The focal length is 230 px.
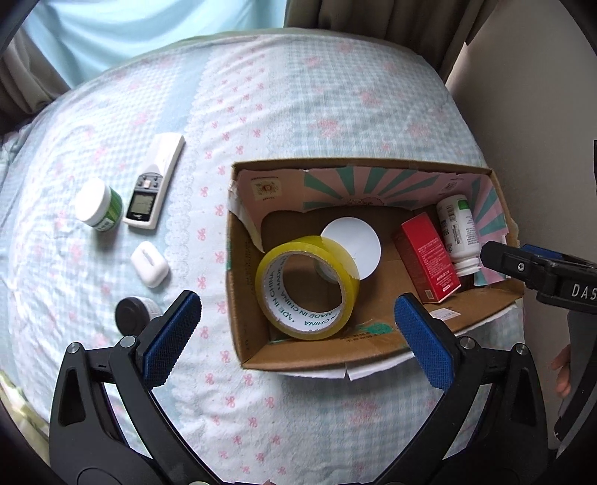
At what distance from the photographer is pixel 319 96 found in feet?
1.17

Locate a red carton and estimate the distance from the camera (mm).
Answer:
[429, 257], 233 mm

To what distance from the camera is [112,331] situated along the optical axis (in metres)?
0.22

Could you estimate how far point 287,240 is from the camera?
271 mm

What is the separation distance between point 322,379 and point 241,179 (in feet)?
0.77

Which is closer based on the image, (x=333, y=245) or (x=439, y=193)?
(x=333, y=245)

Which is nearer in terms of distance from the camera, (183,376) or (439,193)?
(183,376)

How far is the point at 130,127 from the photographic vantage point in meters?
0.32

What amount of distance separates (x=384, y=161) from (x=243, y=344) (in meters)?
0.20

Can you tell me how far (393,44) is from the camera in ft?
1.60

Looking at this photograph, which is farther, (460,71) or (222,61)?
(460,71)

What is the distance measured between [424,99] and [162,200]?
53.1cm

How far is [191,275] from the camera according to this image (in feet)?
0.85

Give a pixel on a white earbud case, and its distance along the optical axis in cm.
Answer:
(149,259), 24.3 cm

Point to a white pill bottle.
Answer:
(456,227)

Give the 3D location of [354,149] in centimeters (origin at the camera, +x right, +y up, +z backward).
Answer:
(8.4, 11.9, -32.1)

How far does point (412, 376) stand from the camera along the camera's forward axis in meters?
0.22

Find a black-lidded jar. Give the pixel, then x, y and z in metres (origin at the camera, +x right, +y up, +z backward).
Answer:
(132,315), at (-0.189, -0.099, -0.197)

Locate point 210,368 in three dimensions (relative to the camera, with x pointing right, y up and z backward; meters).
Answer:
(-0.105, -0.167, -0.223)

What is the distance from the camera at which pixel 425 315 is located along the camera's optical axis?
0.268 feet

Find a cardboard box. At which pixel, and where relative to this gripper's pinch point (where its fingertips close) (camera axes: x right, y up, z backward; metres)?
(317,354), offset (0.016, -0.066, -0.032)

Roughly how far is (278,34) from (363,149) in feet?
1.29

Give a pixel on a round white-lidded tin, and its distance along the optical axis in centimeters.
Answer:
(354, 246), 23.2 centimeters
